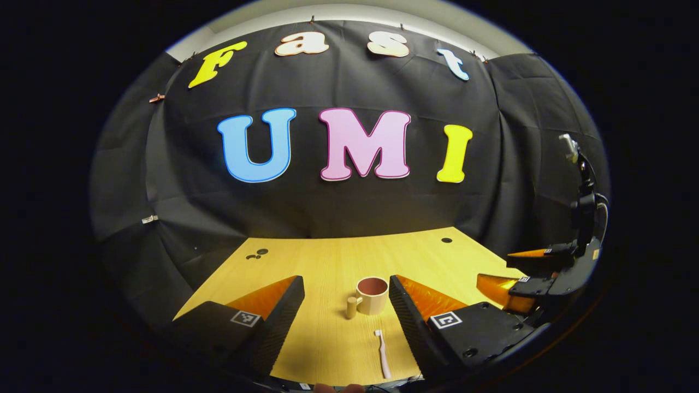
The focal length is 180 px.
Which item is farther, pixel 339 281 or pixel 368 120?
pixel 368 120

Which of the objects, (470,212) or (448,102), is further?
(470,212)

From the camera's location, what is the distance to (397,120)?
599 millimetres

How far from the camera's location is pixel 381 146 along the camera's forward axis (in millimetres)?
632

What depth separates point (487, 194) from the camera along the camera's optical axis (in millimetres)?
734

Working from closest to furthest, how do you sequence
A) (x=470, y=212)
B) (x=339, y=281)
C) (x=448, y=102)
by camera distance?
(x=339, y=281)
(x=448, y=102)
(x=470, y=212)

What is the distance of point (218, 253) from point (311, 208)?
1.870 ft

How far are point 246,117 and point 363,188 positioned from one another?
1.888ft

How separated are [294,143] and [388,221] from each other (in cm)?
53.5

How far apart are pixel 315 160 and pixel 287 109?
0.25 m

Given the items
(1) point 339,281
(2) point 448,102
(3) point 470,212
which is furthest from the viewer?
(3) point 470,212

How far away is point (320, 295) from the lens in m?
0.42

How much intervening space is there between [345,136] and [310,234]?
0.49 meters

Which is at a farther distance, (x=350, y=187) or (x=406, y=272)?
(x=350, y=187)

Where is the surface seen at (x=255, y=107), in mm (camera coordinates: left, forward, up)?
(360, 509, 407)

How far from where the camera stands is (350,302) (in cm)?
31.4

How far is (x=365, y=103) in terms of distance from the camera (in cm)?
56.6

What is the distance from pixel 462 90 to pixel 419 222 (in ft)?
2.63

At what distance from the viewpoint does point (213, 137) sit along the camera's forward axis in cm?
50.8

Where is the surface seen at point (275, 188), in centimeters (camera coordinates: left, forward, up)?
(29.2, 64.7, 5.9)

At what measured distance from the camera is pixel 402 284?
4.86 inches

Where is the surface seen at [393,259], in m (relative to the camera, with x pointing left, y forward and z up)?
(-0.159, 0.585, -0.239)

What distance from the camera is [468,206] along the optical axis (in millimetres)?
753
